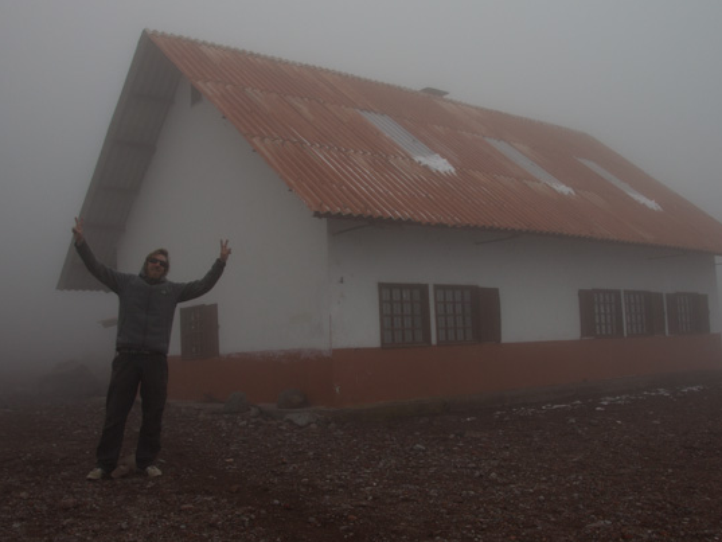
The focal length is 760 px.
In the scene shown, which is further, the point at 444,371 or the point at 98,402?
the point at 98,402

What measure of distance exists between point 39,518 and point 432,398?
662 cm

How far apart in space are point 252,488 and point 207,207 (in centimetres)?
766

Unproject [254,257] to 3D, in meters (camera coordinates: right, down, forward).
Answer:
(-1.63, -0.21, 11.69)

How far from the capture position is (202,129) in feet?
43.1

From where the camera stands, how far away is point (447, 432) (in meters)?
9.14

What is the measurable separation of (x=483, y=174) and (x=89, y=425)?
311 inches

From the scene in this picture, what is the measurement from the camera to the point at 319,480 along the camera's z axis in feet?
21.0

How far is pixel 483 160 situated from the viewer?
14.7 m

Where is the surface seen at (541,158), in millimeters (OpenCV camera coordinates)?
(4186, -2625, 17394)

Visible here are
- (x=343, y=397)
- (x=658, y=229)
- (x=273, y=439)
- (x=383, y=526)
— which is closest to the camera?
(x=383, y=526)

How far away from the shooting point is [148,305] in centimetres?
635

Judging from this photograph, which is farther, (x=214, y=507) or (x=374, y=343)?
(x=374, y=343)

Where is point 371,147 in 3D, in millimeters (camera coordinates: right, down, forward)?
(183, -2093, 12745)

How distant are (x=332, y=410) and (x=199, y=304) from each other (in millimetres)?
4372

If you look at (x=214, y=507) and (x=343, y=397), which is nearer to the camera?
(x=214, y=507)

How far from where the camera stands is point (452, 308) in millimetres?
11888

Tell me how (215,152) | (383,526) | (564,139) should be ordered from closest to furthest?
(383,526)
(215,152)
(564,139)

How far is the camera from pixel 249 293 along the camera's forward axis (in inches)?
465

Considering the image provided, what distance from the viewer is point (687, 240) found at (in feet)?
52.7

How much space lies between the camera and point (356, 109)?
1473 centimetres

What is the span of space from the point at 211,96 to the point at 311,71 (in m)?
4.83

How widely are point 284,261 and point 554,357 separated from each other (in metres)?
5.43
